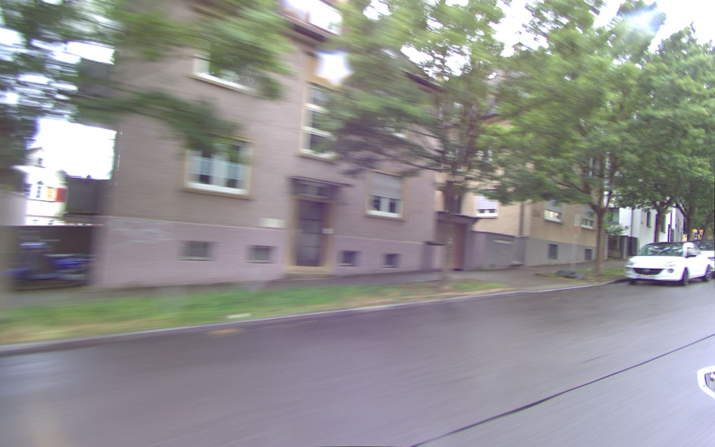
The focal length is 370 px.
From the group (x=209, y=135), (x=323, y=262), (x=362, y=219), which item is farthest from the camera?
(x=362, y=219)

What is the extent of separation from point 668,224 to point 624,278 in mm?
33597

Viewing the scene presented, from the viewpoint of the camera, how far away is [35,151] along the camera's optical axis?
5.87m

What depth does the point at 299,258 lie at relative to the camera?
12.2m

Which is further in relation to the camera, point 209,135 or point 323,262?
point 323,262

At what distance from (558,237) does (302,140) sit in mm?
15733

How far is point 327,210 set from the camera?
496 inches

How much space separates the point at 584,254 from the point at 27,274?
2626 centimetres

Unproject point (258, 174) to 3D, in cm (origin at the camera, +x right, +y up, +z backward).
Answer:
(-311, 150, -1119)

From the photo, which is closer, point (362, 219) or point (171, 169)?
point (171, 169)

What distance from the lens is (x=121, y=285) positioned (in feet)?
30.2

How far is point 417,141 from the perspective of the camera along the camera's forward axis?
913 centimetres

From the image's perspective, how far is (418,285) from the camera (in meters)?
10.5

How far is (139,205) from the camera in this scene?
9.47m

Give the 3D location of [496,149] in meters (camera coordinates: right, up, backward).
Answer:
(5.04, 2.72, -13.51)

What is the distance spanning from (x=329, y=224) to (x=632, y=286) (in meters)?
9.80

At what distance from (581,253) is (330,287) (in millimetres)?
19629

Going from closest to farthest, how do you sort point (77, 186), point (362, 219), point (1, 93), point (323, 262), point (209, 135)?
point (1, 93) → point (209, 135) → point (77, 186) → point (323, 262) → point (362, 219)

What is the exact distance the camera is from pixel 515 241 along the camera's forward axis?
61.5ft

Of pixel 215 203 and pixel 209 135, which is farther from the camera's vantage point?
pixel 215 203

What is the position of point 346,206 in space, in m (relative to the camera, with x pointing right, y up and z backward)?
(-0.49, 0.67, -13.00)

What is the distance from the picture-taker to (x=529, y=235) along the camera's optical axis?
18594mm

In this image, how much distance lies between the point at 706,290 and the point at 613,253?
1743cm
